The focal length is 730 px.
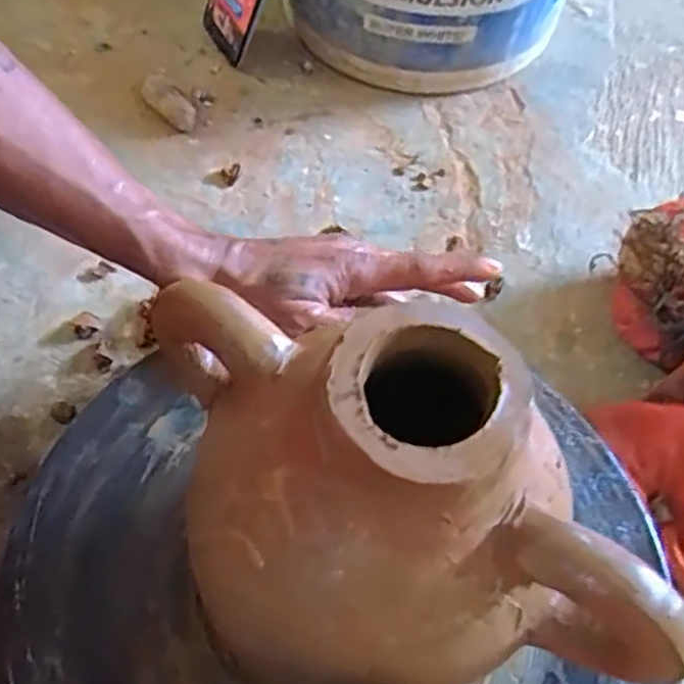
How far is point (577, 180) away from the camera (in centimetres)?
65.9

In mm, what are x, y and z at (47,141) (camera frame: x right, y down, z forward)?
(-155, -103, 381)

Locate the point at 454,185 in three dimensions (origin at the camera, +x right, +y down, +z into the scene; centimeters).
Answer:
(9.1, -12.8, 64.9)

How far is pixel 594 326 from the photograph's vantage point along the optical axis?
0.57 m

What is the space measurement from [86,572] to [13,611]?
4.1 centimetres

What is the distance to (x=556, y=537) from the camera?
0.22 meters

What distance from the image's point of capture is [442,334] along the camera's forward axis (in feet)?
0.74

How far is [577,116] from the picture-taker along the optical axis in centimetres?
69.6

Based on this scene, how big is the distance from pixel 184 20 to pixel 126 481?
0.51 meters

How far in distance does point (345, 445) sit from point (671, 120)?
612mm

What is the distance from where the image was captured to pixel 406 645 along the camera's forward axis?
229 millimetres

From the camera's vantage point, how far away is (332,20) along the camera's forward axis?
679mm

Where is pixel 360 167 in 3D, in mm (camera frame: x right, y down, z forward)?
(12, -145, 650)

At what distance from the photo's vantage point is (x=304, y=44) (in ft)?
2.35

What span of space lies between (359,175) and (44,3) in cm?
35.1

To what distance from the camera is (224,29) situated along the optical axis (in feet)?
2.27

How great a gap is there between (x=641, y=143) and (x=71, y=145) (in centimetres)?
50.4

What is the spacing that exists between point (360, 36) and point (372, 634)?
0.57m
